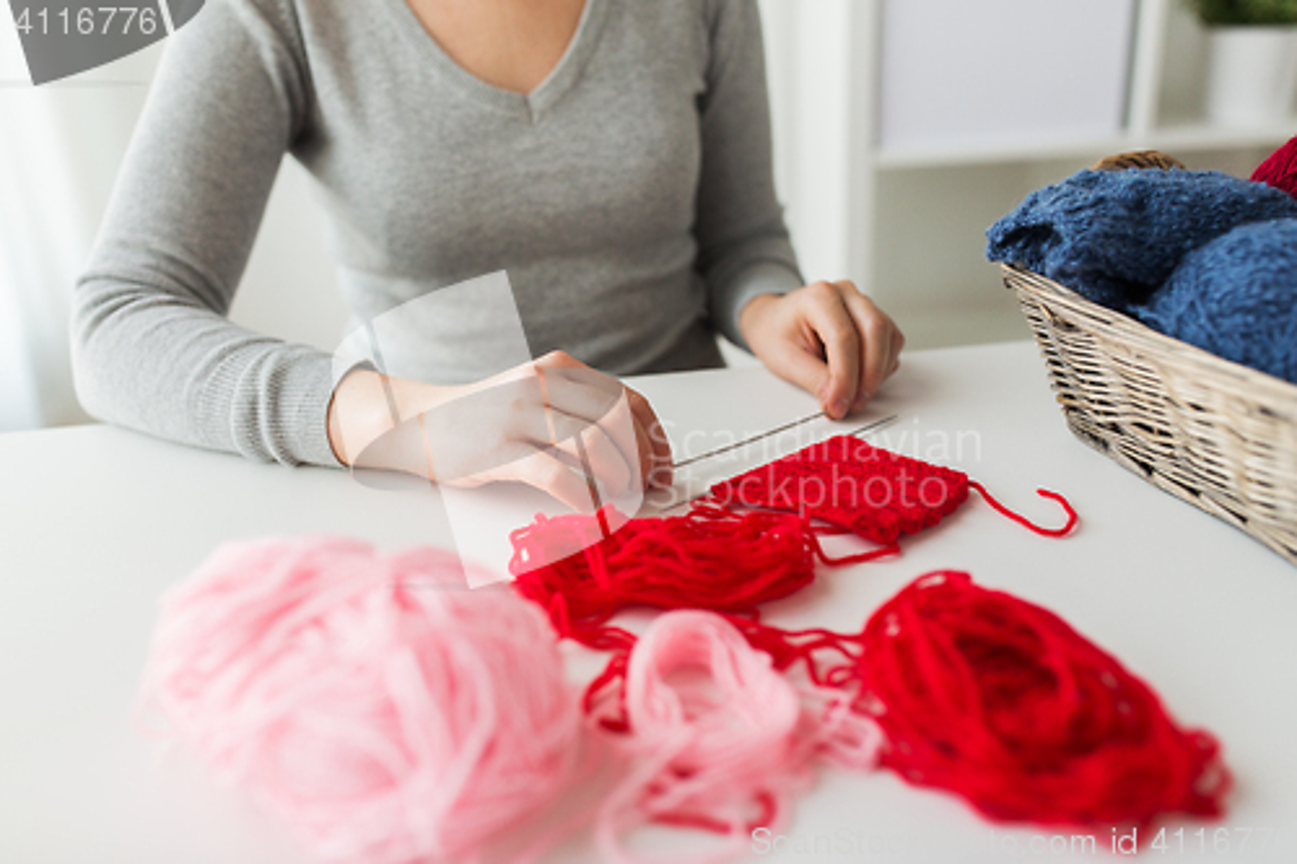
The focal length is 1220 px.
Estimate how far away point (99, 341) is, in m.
0.737
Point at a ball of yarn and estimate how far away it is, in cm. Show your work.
Position in the image: (367, 694)
Endpoints: (159, 626), (569, 766)
Span in the image = √((569 − 159)² + (766 − 626)²) = 433 px
Physical span ≈ 14.4 cm
Depth = focal length × physical span / span in the image = 1220 × 14.4 / 433 = 40.6 cm
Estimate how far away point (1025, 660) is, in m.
0.459
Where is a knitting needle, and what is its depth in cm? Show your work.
Position in the image: (854, 434)
Endpoints: (660, 512), (898, 416)
Span in the image = √((898 − 660)² + (512 − 416)²) = 257 px
Physical span ≈ 15.5 cm
Depth = focal length × physical span / span in the image = 1220 × 15.5 / 257 = 73.6 cm
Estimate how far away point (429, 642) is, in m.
0.407
